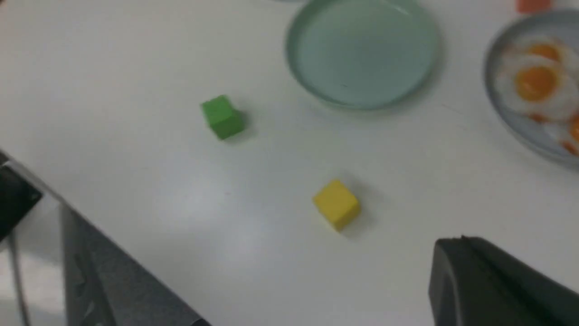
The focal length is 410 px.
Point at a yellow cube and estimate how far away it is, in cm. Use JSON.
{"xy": [335, 204], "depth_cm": 42.2}
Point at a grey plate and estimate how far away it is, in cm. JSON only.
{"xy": [525, 133], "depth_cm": 45.0}
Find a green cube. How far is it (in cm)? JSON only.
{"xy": [221, 117], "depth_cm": 49.1}
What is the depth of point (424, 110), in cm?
48.6
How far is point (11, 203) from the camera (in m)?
0.507
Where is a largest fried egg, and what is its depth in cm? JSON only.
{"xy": [535, 83], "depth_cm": 45.2}
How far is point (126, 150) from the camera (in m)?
0.540
